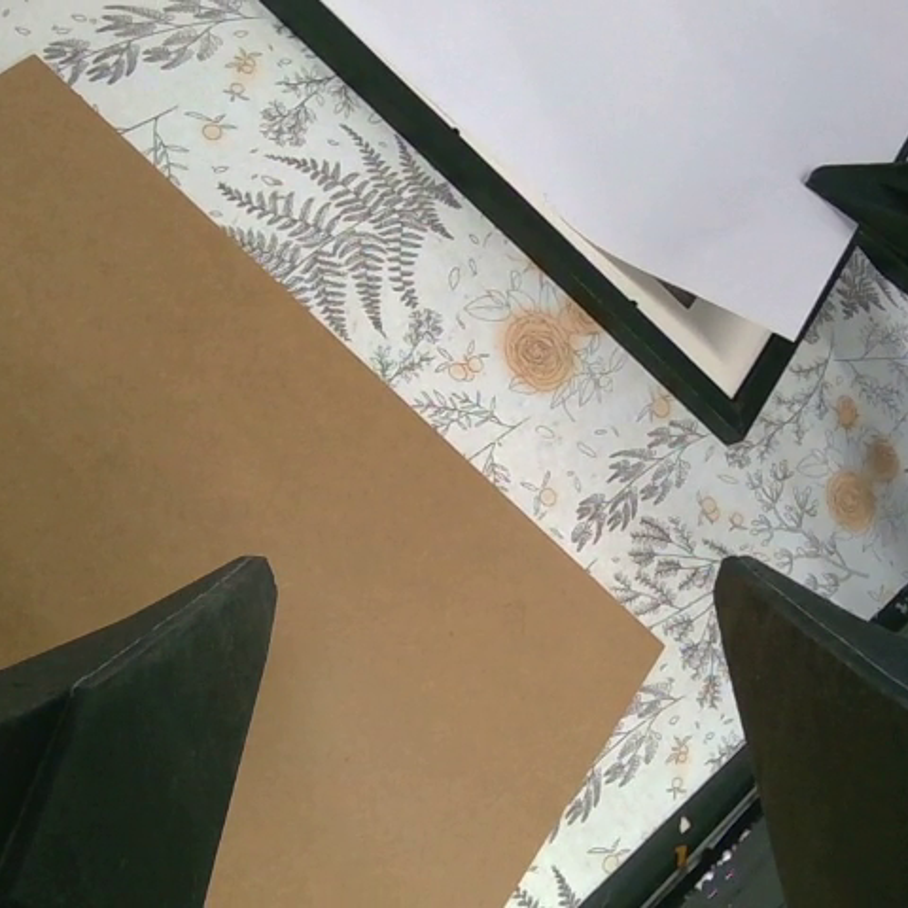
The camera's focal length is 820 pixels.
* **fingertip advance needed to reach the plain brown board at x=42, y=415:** 5.6 inches
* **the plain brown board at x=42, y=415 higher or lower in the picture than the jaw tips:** higher
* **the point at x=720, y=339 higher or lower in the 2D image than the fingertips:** higher
